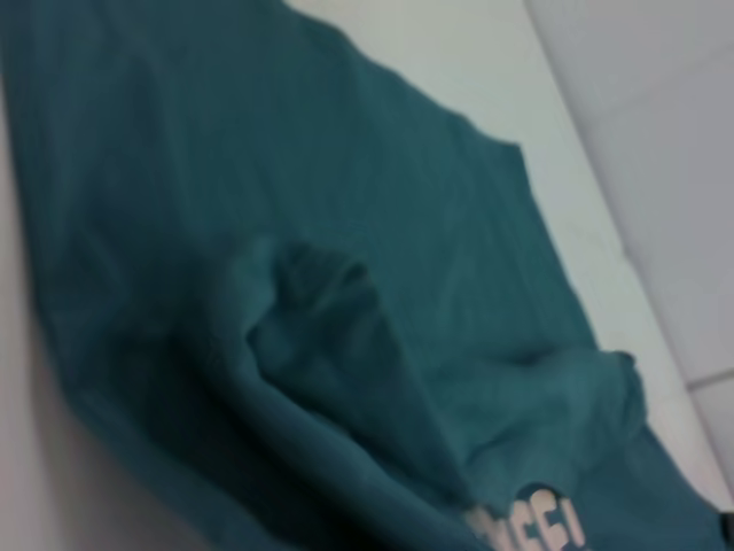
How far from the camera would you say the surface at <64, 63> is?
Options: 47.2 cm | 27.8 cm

27.8 cm

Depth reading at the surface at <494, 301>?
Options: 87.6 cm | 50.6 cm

50.6 cm

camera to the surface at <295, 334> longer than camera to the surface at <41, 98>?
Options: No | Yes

Yes

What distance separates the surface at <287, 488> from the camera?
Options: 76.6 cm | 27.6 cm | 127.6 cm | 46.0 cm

27.6 cm

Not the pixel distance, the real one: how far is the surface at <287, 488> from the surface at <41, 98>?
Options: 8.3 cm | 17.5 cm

17.5 cm

